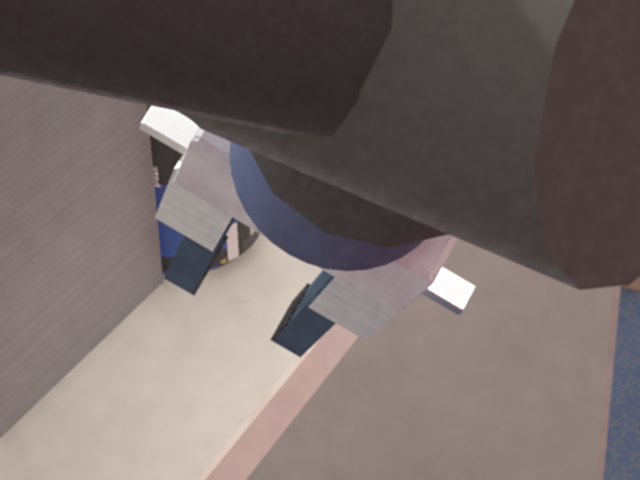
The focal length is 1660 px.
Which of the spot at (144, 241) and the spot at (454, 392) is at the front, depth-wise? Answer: spot at (144, 241)
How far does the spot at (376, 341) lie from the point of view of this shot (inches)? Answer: 52.8
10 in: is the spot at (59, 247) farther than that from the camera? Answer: yes
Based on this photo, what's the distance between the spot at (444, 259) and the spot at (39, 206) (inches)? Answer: 10.5
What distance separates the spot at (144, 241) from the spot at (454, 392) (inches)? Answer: 24.5
